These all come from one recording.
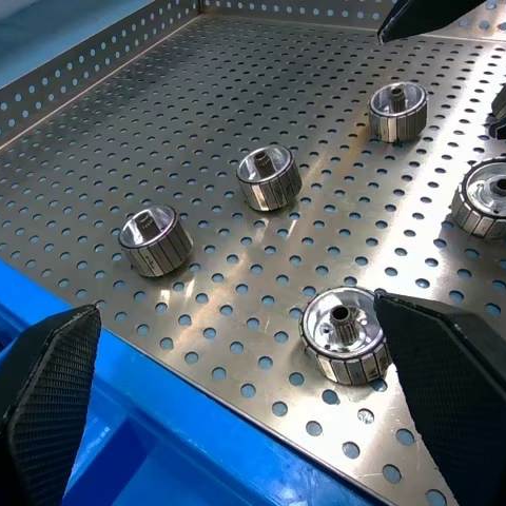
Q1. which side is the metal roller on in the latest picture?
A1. Left.

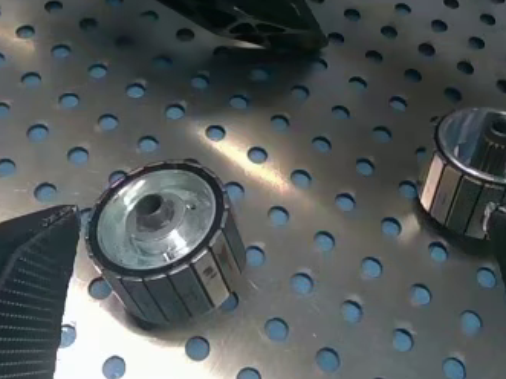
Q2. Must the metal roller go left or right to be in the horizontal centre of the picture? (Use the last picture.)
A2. Right.

